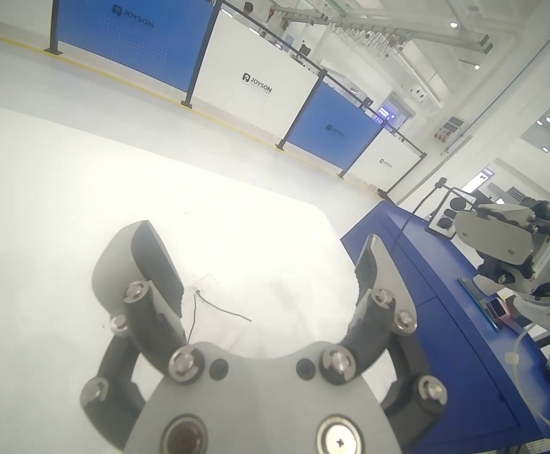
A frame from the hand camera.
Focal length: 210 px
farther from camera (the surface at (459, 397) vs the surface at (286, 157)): The surface at (286, 157).
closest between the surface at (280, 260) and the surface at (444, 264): The surface at (280, 260).
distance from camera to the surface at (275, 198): 63.5 centimetres.
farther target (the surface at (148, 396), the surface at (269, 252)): The surface at (269, 252).
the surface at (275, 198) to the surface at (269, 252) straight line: 22.9 centimetres.
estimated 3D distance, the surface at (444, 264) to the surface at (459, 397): 34.6 centimetres.
